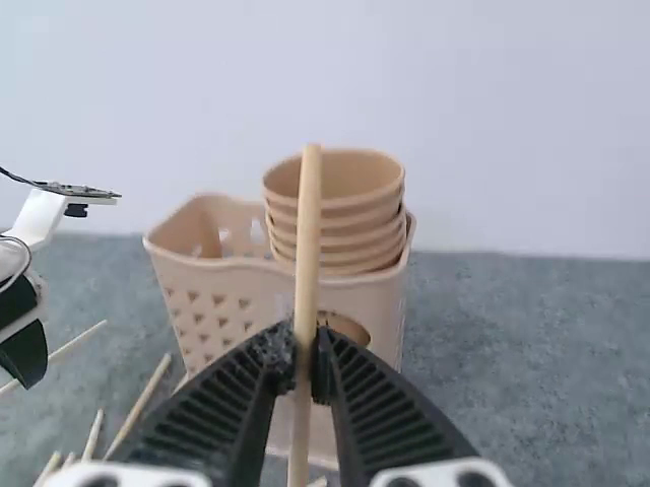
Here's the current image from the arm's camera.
Please identify which of the point at 143,208 and the point at 549,416 is nearest the camera. Tell me briefly.

The point at 549,416 sits closer.

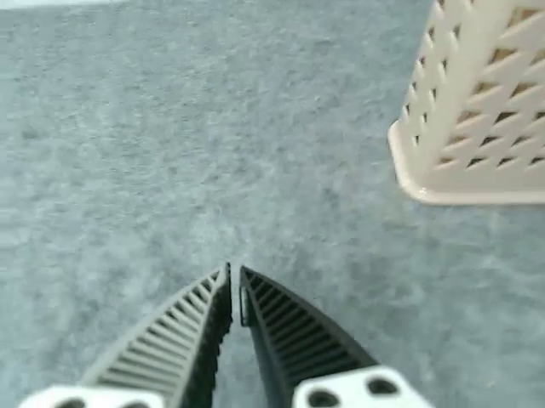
Please identify which of the point at 100,96 and the point at 348,394 is nearest the camera. Tell me briefly.

The point at 348,394 sits closer.

